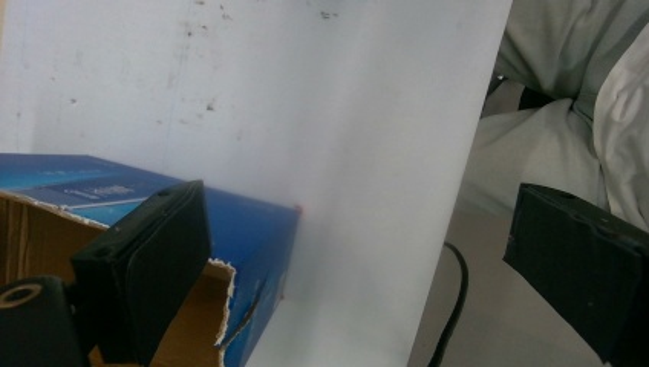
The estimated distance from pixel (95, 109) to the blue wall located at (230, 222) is 22.9 cm.
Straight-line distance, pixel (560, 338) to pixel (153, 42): 121.1 cm.
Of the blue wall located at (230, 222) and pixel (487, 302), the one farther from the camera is pixel (487, 302).
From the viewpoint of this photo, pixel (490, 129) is 44.1 cm away.
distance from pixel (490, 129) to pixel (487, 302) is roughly 71.8 cm
